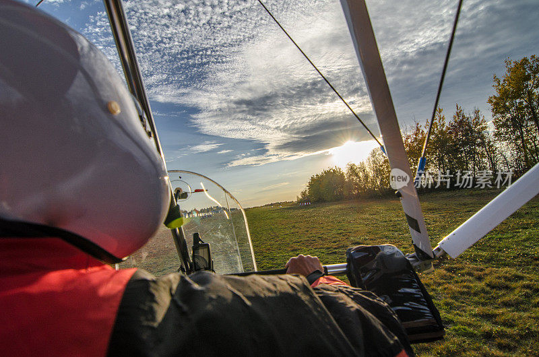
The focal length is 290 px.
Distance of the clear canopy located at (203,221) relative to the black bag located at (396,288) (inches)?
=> ~26.5 in
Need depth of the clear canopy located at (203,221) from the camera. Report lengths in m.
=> 1.072 m from the camera.
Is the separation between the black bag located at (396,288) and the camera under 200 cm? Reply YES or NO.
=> YES
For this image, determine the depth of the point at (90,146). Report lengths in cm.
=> Approximately 43.5 cm.
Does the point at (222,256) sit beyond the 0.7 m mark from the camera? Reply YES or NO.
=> YES
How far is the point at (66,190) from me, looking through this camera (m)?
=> 0.414 m or so.
